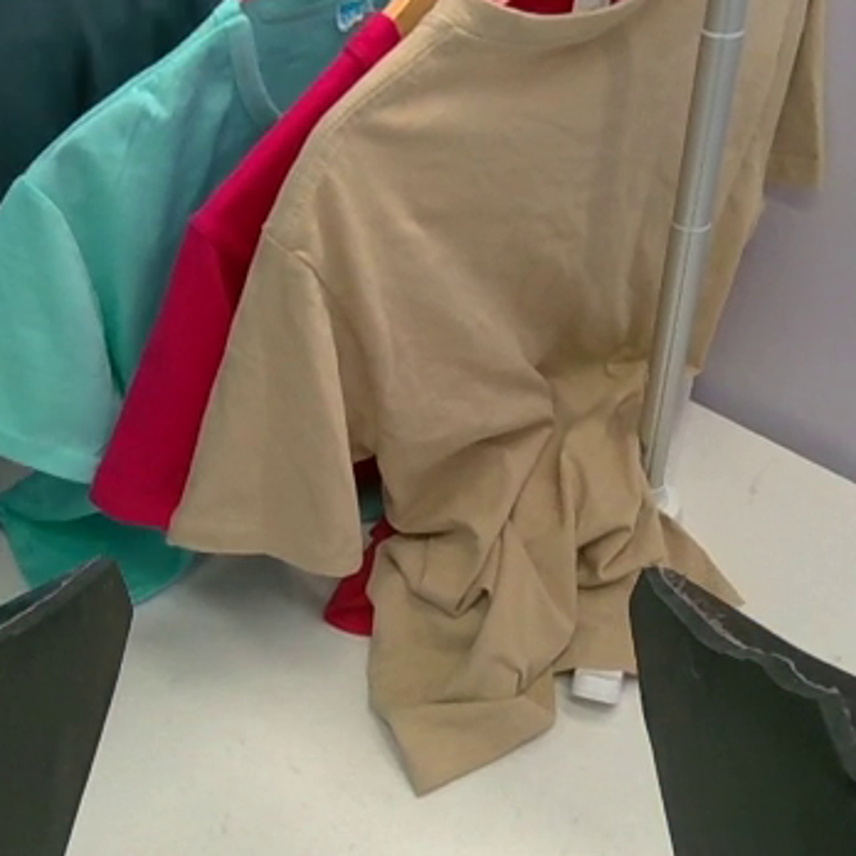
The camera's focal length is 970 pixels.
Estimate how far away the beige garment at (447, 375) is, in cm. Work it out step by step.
True span ≈ 42.6 cm
Edges: (439, 4), (456, 776)
Apparent span = √((456 - 439)² + (776 - 4)²) = 772 px
Distance = focal length · true span / apparent span = 970 · 42.6 / 772 = 53.5 cm
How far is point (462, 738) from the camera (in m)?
0.597
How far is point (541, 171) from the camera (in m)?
0.551
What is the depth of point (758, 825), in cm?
10.0
